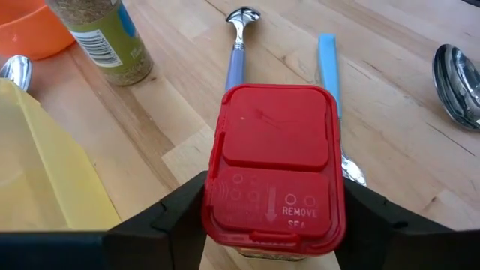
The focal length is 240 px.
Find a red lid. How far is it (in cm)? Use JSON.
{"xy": [215, 202], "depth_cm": 8.0}
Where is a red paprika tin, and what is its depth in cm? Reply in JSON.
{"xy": [274, 162], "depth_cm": 8.5}
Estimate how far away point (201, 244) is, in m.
0.086
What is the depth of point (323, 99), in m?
0.096
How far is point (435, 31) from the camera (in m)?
0.226
